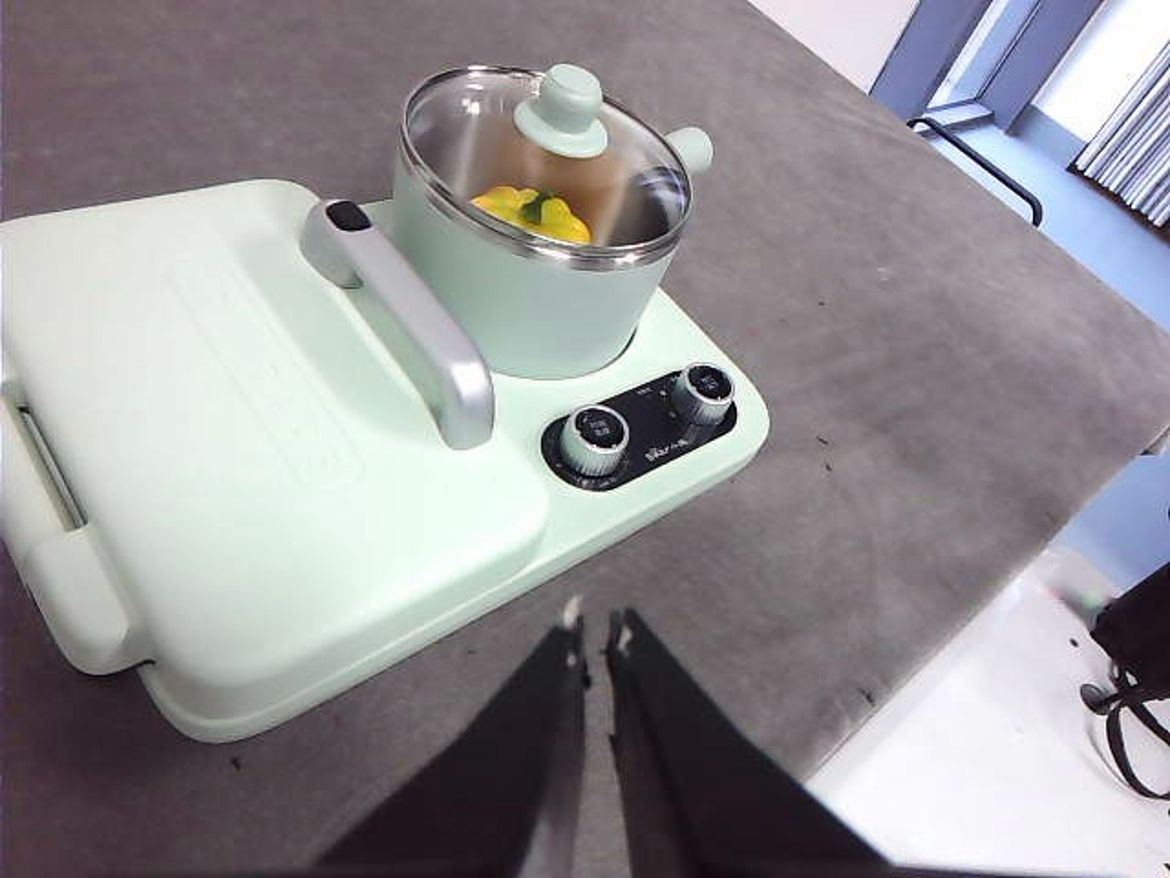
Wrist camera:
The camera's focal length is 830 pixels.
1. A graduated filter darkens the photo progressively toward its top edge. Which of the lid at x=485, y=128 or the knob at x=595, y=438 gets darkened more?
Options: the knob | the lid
the lid
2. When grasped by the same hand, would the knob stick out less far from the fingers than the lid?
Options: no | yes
yes
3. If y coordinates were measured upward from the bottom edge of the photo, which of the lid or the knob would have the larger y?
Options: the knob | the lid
the lid
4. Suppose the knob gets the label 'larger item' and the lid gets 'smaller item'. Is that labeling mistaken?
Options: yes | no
yes
